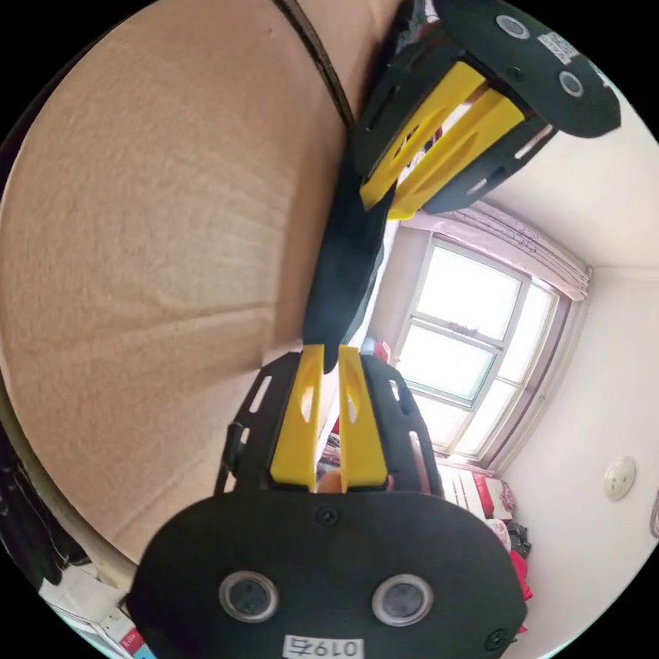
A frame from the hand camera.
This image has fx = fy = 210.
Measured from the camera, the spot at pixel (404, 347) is 335.1 centimeters away.
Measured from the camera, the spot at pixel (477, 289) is 283.7 centimeters away.
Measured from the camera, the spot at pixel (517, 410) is 275.9 centimeters away.
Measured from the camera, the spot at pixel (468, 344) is 301.6 centimeters away.
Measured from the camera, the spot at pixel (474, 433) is 325.9 centimeters away.
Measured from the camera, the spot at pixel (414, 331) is 325.5 centimeters away.
